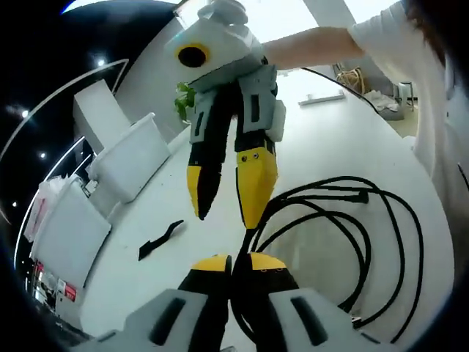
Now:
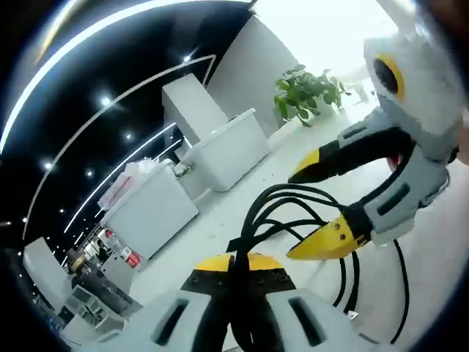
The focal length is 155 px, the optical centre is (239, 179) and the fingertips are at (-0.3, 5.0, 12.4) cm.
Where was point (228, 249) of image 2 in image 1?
[139, 258]
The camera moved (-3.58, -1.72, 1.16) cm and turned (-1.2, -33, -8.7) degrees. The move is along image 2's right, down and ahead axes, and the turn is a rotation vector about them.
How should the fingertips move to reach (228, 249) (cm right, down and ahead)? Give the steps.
In image 1: (139, 258)
Lens distortion: too large to triangulate
Depth ≈ 29.8 cm
Right of the camera ≈ -2.4 cm
Down from the camera ≈ 14.7 cm
From the fingertips = (right, down, depth) − fingertips = (-2.4, 14.7, 29.8) − (-0.3, 5.0, 12.4) = (-2.1, 9.7, 17.4) cm
Is that point where the fingertips would close? no
